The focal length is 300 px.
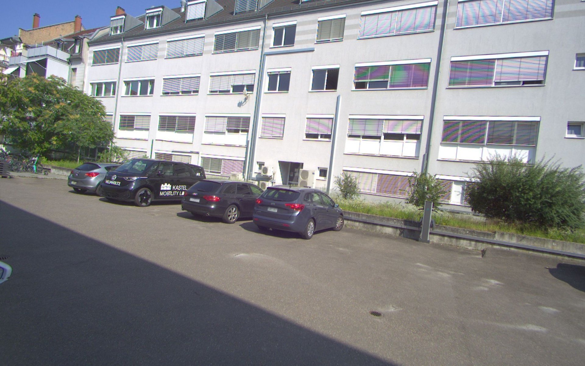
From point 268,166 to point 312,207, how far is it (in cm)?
1223

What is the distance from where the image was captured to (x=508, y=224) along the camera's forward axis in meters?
10.7

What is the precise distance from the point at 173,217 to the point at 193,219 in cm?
78

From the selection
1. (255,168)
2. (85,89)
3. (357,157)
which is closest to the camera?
(357,157)

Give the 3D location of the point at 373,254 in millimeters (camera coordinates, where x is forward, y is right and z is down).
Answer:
(7904, 2090, 1597)

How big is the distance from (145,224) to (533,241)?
1210 centimetres

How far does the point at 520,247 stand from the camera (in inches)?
398

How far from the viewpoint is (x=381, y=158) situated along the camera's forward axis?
17528 mm

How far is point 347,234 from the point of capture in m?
10.8

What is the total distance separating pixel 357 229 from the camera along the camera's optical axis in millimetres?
12483

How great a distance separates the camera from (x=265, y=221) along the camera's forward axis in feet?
28.4

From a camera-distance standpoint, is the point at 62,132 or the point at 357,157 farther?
the point at 62,132

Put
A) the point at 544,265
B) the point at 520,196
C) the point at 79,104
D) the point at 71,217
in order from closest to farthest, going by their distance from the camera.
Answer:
the point at 71,217 < the point at 544,265 < the point at 520,196 < the point at 79,104

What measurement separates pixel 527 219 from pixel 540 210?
0.98m

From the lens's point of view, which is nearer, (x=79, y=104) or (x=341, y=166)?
(x=341, y=166)

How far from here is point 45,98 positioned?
2345 centimetres

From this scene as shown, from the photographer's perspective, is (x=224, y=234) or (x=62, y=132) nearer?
(x=224, y=234)

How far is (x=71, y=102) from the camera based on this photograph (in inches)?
1018

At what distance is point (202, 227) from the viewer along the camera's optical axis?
28.8 ft

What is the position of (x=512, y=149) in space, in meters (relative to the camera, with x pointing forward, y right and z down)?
(14.93, 10.86, -2.00)

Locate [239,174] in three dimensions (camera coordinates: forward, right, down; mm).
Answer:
(21300, -3853, -1104)

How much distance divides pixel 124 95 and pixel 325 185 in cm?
2176

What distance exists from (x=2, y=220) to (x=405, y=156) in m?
16.7
